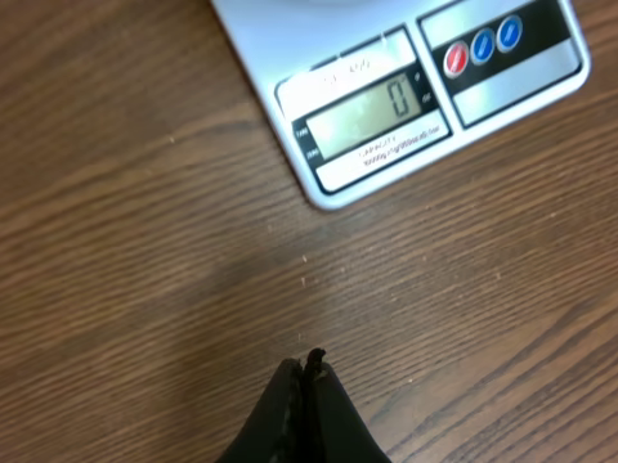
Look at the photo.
distance from camera to point column 3, row 445	19.9 centimetres
sensor-to-point column 549, row 273 distance	21.1 centimetres
d(point column 549, row 273, point column 3, row 445)	28.1 centimetres
